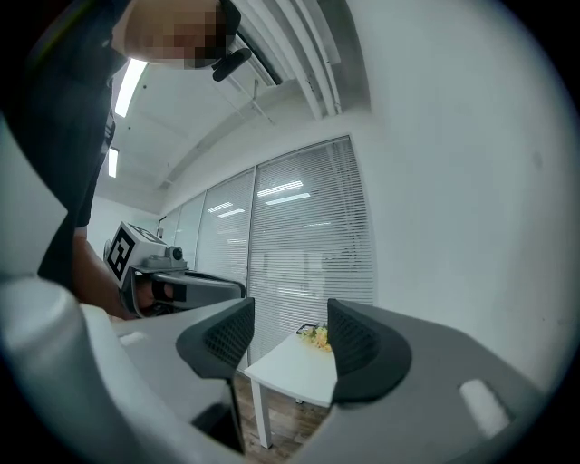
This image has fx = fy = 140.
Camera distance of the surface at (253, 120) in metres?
Maybe 2.10m.
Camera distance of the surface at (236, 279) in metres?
Maybe 1.46m.
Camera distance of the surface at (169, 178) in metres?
Maybe 3.76m.
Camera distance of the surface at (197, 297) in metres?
Maybe 0.13m.
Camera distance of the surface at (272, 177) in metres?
Maybe 1.53m.
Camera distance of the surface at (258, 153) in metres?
Maybe 1.73m.
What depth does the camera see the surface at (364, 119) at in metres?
Estimated at 1.12m.
